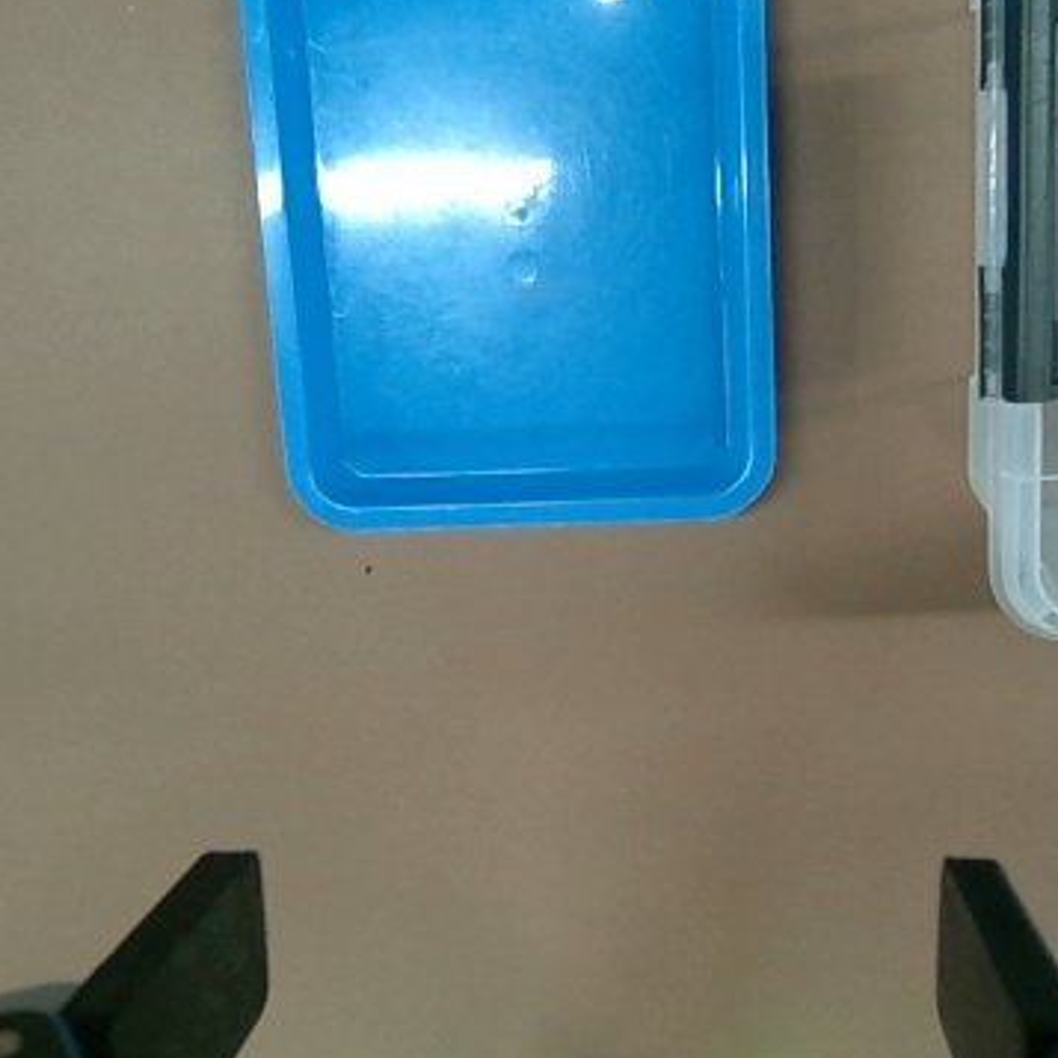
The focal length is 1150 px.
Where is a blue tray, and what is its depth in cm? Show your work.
Position in the image: (508, 72)
Edges: (261, 207), (767, 184)
Size in pixels = sqrt((767 - 261)^2 + (207 - 184)^2) = 507 px
Real size: about 26.2 cm
Distance = focal length * real size / size in pixels = 1150 * 26.2 / 507 = 59.4 cm
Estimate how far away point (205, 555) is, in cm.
65.6
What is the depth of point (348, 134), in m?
0.609
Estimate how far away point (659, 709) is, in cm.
67.0
